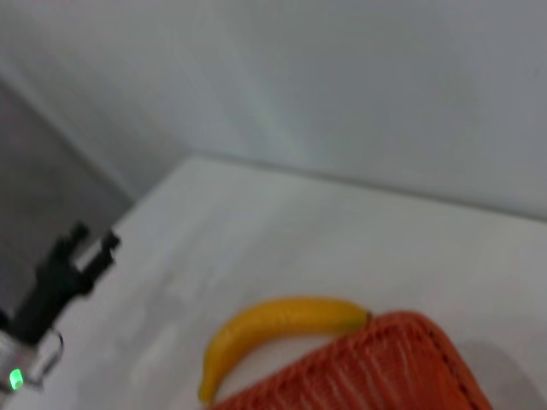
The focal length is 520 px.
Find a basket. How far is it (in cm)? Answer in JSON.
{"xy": [385, 368], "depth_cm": 39.1}
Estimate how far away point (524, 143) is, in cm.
42.2
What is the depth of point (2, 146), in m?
1.302
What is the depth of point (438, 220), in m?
0.532
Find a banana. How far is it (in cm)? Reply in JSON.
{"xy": [273, 320], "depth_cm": 52.0}
